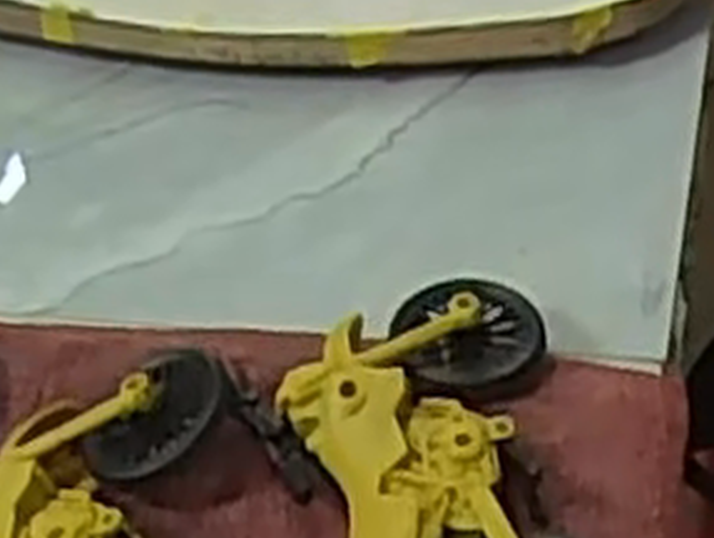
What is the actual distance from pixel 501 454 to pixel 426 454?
0.017 metres

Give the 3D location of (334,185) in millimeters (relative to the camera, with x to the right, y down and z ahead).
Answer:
(-7, -25, 510)

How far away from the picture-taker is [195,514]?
41.0 centimetres

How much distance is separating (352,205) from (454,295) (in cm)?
7.2

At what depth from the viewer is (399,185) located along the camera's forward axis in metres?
0.507

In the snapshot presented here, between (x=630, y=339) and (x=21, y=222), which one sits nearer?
(x=630, y=339)

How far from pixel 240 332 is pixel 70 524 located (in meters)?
0.094

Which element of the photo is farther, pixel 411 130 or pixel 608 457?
pixel 411 130

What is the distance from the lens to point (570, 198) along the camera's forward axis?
49.5cm

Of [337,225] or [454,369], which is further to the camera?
[337,225]

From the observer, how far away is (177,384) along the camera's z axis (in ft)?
1.367

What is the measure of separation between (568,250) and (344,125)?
94mm

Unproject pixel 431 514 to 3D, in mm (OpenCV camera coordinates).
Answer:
(16, 53, 381)

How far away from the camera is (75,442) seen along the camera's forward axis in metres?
0.410

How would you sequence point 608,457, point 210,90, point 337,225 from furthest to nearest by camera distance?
point 210,90, point 337,225, point 608,457

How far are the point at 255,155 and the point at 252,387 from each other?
0.116 meters

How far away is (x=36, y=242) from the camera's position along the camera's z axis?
0.503 metres

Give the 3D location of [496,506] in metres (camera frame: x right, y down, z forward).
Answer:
(0.031, 0.052, 0.381)

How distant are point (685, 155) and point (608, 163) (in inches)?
0.90

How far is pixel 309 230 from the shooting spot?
0.496 meters

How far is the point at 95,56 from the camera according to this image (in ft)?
1.856

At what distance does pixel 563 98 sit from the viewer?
1.744 ft

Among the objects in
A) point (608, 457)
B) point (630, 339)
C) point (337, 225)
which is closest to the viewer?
point (608, 457)
